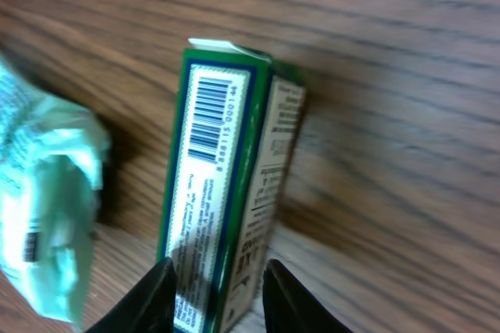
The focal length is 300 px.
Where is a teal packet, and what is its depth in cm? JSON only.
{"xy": [18, 142], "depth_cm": 9.8}
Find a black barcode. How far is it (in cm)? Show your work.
Pixel: (212, 87)
Opposite edges: (199, 159), (215, 78)
Size in the image = √((215 − 199)² + (159 − 78)²) = 83 px
Physical size ≈ 2.3 cm
Distance = focal length × physical size ÷ size in the image = 300 × 2.3 ÷ 83 = 8.3 cm
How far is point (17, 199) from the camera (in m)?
0.096
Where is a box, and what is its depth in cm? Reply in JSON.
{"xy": [241, 92], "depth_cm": 8.0}
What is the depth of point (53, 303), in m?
0.108
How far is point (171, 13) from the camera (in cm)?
11.8
